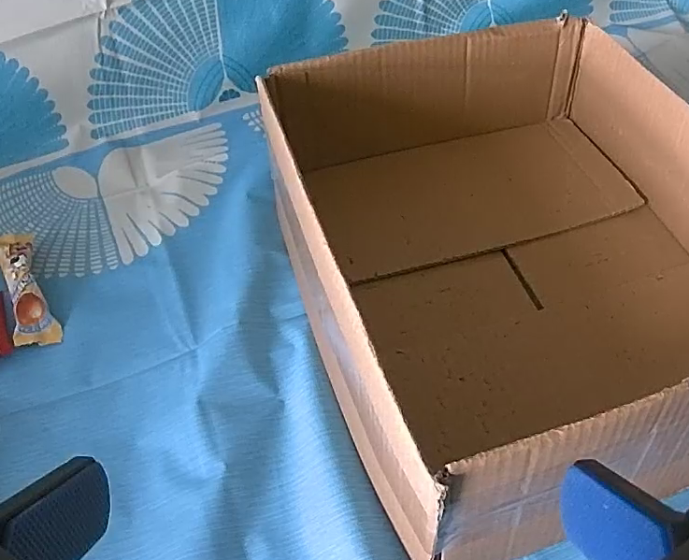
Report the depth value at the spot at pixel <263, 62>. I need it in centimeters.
About 68.7 cm
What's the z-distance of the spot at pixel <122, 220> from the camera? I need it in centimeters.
About 60.7 cm
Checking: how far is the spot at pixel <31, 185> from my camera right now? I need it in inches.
About 25.3 in
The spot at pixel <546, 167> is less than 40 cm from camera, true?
No
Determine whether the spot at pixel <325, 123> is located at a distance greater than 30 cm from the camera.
Yes
